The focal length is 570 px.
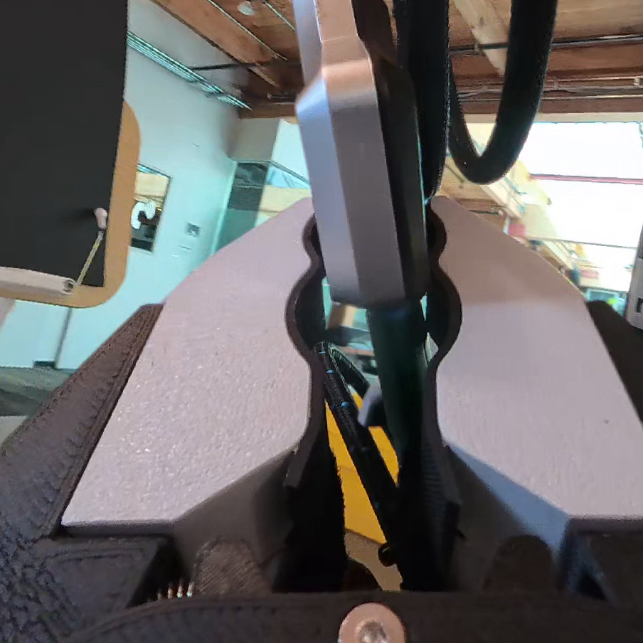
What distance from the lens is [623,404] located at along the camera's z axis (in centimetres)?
7.4

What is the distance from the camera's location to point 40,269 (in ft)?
1.752

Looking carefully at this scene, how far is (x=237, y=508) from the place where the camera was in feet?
0.230

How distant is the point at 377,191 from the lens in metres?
0.082

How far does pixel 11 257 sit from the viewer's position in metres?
0.512

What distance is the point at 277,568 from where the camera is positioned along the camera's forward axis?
0.302 feet

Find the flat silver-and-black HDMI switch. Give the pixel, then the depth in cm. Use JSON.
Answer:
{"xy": [346, 155], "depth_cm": 8.0}

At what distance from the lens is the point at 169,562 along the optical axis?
2.65 inches

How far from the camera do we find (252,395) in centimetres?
8.1
